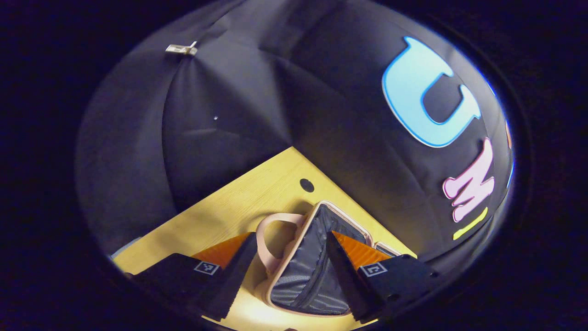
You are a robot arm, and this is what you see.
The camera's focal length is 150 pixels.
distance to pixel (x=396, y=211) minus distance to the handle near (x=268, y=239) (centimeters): 20.2
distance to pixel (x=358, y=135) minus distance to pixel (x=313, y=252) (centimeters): 14.7
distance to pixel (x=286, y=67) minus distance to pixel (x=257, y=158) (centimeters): -24.9
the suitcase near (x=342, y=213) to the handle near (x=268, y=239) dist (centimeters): 19.9
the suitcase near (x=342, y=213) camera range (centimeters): 35.8
